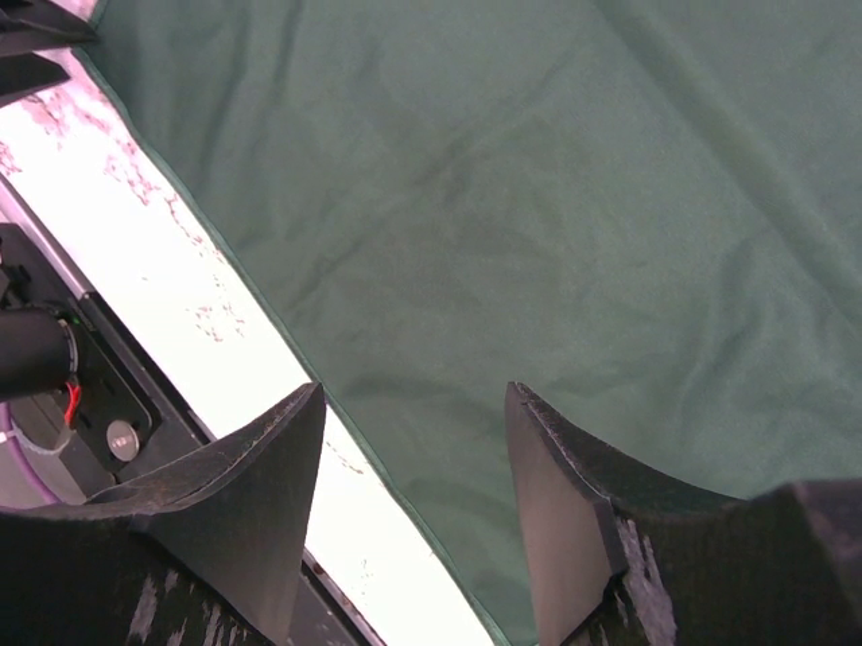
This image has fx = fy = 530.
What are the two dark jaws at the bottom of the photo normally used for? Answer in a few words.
Gripping and picking up objects
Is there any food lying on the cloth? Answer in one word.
No
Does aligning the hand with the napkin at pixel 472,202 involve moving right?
Yes.
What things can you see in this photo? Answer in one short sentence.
A green cloth on a pale surface with reddish marks, dark gripper jaws, another pair of dark pointed tips, and some machinery with wires.
